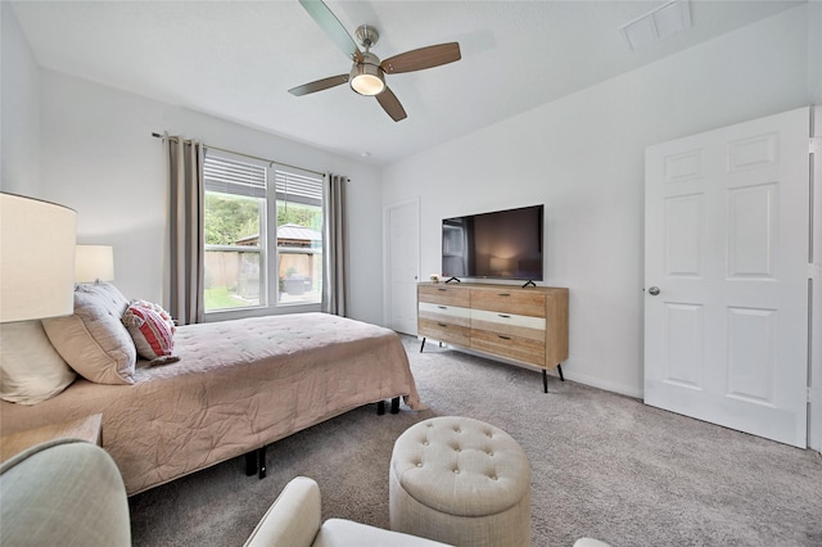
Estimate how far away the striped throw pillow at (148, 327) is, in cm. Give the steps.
Edge pixels: (148, 302), (148, 360)
Actual size ≈ 32.2 cm
Apparent size = 360 - 302 = 58 px
Focal length ≈ 300 px
Distance from the camera = focal length · actual size / apparent size = 300 · 32.2 / 58 = 166.6 cm
